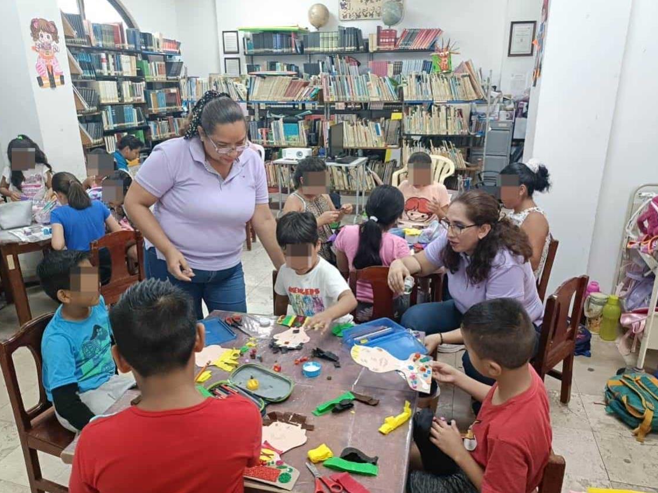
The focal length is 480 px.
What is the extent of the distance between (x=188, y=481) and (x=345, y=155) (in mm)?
5735

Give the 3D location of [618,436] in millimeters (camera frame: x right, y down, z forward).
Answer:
(1392, 915, 2284)

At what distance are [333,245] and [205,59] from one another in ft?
20.0

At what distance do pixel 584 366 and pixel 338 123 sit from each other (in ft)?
13.9

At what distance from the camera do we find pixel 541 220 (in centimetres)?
264

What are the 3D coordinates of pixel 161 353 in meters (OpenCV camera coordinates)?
(-0.35, 0.22, 0.99)

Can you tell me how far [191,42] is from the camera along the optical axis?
7736 mm

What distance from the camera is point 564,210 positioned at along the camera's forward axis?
3318mm

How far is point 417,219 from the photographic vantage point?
3438 mm

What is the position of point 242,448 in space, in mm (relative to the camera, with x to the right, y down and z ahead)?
(-184, 428, 1005)

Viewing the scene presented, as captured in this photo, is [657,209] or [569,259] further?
[569,259]

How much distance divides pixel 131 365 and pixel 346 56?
6.55m

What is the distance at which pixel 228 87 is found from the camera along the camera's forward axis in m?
6.60

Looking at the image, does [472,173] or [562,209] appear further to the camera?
[472,173]

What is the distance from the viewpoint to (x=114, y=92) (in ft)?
19.7

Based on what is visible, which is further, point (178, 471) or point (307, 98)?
point (307, 98)

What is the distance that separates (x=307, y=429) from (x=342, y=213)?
2052mm

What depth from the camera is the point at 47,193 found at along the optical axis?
155 inches

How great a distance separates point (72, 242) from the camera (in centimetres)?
319

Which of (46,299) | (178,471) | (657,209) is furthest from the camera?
(46,299)

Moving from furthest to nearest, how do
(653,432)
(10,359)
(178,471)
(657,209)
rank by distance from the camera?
(657,209), (653,432), (10,359), (178,471)

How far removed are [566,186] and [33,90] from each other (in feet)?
14.9

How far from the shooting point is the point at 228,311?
197 centimetres
